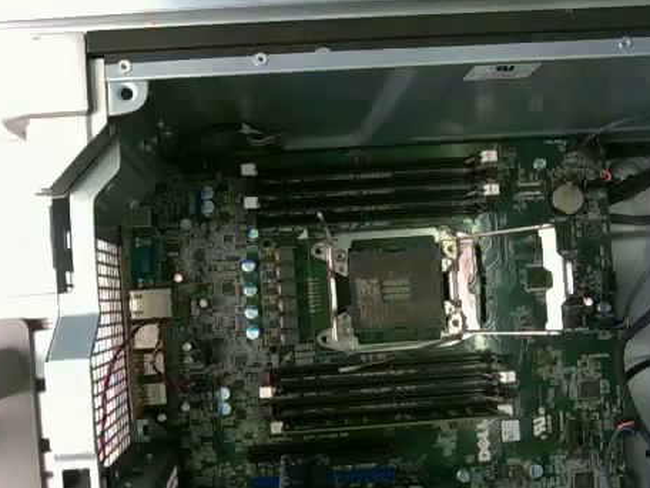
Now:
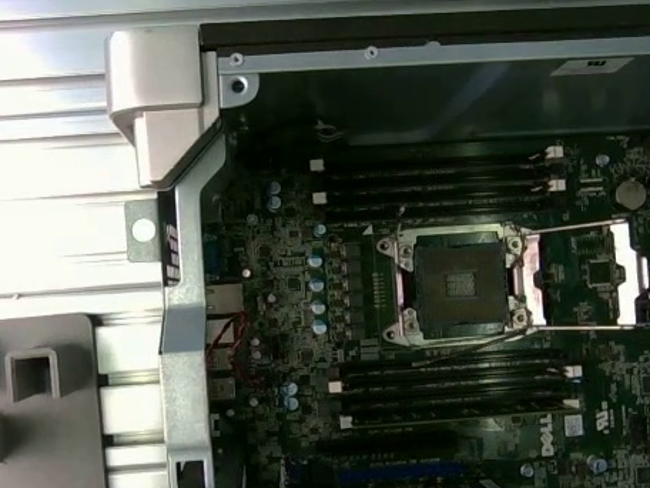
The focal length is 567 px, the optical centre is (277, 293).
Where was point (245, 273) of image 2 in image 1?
[177, 278]
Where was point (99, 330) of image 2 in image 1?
[36, 334]
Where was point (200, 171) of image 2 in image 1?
[95, 179]
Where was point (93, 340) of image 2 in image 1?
[30, 344]
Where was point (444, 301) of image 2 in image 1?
[379, 306]
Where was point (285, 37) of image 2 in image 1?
[173, 44]
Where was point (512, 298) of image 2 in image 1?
[448, 303]
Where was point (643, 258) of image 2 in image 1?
[568, 263]
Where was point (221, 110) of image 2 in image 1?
[110, 117]
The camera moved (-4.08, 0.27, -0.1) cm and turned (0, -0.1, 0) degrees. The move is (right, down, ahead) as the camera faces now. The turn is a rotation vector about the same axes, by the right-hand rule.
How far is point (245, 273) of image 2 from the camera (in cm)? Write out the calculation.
Same point in image 1: (177, 278)
Lens distortion: small
With the camera's turn undone = (177, 278) rotated by (0, 0.1, 0) degrees = (178, 278)
Disparity in x = 178 - 245 = -67 px
Pixels from centre = 178 - 277 = -99 px
Depth = (focal length * move right - pixels from centre * move ahead) / disparity = (567 * (-4.08) - (-99) * (-0.1)) / (-67) = (-2313.36 - 9.9) / (-67) = -2323.26 / (-67) = 34.7 cm
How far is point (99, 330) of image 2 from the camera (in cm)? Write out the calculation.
Same point in image 1: (36, 334)
Lens distortion: small
With the camera's turn undone = (36, 334) rotated by (0, 0.1, 0) degrees = (37, 334)
Disparity in x = 37 - 99 = -62 px
Pixels from centre = 37 - 277 = -240 px
Depth = (focal length * move right - pixels from centre * move ahead) / disparity = (567 * (-4.08) - (-240) * (-0.1)) / (-62) = (-2313.36 - 24) / (-62) = -2337.36 / (-62) = 37.7 cm
